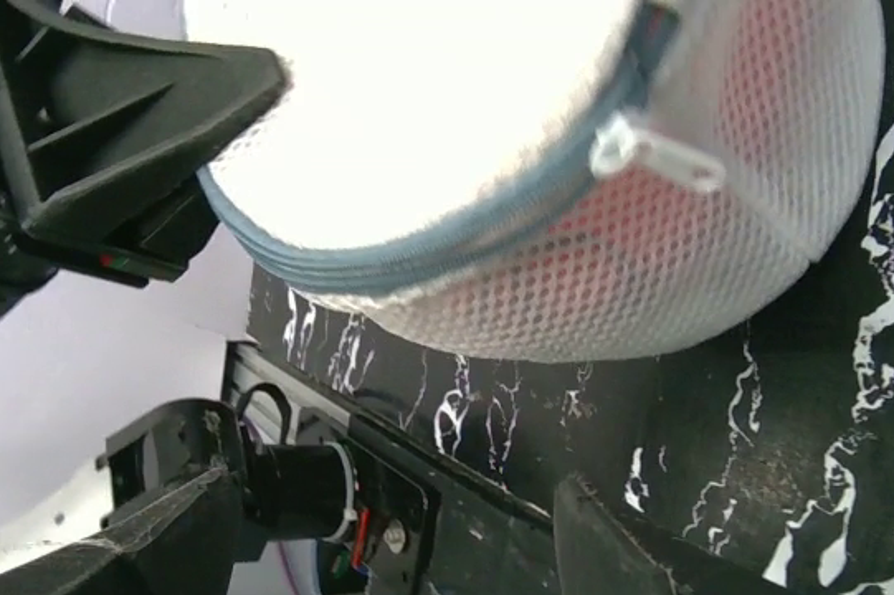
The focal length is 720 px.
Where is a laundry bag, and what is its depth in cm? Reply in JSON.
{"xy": [544, 180], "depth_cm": 12.9}
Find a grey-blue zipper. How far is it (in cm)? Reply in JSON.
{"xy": [485, 230], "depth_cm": 13.8}
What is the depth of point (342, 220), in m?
0.160
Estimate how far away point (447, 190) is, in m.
0.139
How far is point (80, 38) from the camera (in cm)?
21.6
